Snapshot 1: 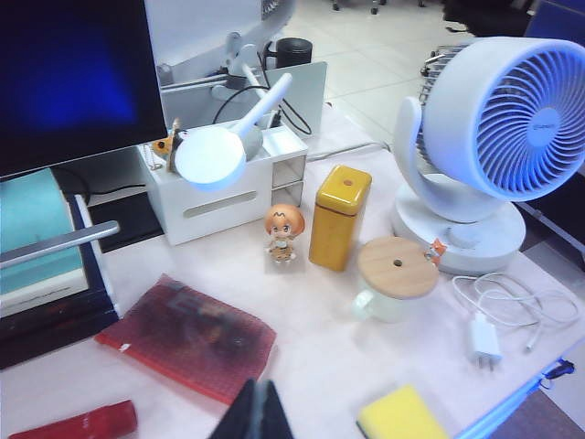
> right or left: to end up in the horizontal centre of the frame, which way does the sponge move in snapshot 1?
left
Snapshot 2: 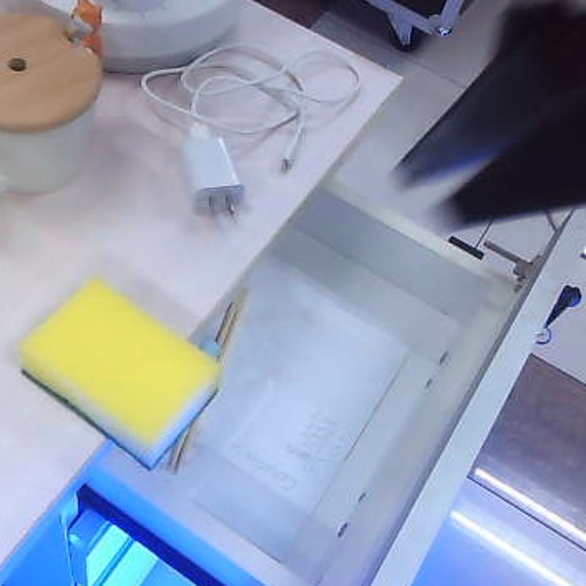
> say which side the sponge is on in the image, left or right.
left
